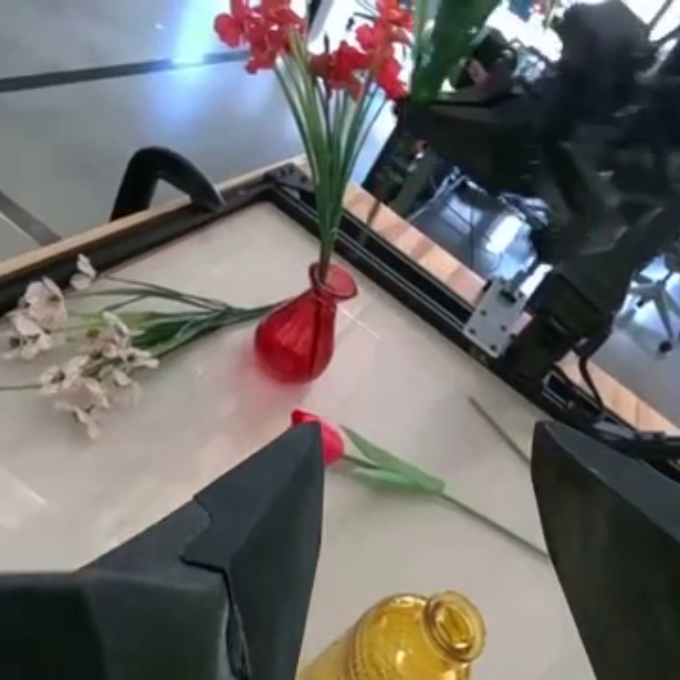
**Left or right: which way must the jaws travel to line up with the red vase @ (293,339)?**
left

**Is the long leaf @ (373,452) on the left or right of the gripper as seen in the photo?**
left

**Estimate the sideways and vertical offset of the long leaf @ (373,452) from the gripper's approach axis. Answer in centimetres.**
1.1 left, 21.1 down

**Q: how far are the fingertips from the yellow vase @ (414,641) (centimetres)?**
22.6

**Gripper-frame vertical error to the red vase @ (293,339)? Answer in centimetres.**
11.3 down

